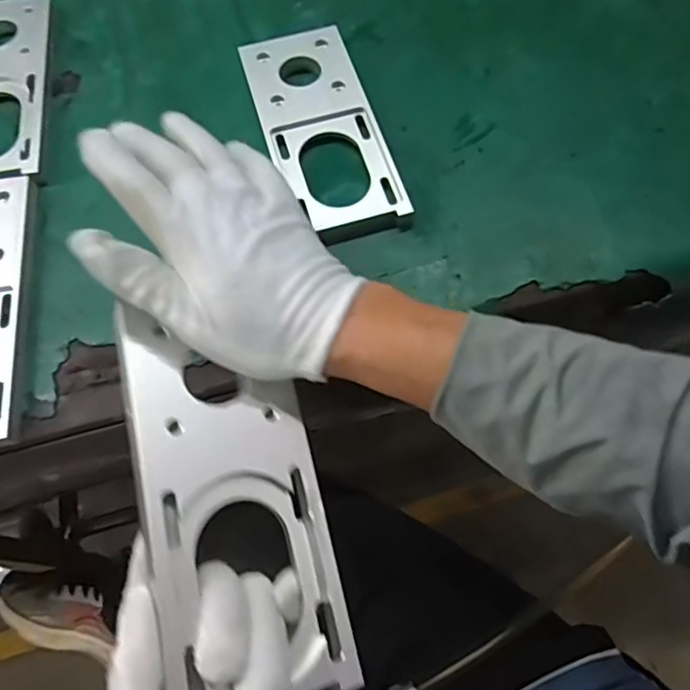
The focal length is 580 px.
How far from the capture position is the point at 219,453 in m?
0.29

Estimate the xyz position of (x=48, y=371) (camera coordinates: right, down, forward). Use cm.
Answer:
(-19.3, 1.7, 38.4)

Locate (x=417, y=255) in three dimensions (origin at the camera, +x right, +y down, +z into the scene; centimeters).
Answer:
(5.2, -6.4, 41.1)

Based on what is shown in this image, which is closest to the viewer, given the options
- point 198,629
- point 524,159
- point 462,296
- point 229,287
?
point 198,629

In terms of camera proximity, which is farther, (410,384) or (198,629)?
(410,384)

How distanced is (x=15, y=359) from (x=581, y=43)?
0.50 meters

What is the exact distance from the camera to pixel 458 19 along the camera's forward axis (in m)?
0.48

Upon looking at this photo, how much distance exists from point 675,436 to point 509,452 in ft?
0.25

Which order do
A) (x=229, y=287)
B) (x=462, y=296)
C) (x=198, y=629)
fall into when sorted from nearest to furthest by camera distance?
(x=198, y=629) → (x=229, y=287) → (x=462, y=296)

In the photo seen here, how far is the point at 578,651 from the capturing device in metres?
0.46

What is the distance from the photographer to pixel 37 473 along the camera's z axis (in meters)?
0.49

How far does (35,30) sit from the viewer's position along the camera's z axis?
0.47 meters

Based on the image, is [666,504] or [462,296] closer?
[666,504]

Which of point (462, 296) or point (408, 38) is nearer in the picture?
point (462, 296)

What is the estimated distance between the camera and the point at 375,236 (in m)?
0.41

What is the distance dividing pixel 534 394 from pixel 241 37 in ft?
1.29

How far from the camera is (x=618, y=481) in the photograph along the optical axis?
27.8 cm

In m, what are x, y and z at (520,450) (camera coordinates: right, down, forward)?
(0.088, 0.052, 0.292)

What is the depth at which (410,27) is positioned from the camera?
48.0 centimetres

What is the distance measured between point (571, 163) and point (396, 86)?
15.3 centimetres

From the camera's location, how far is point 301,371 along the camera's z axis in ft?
0.96

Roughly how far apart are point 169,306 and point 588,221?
0.30 m

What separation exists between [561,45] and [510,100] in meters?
0.07
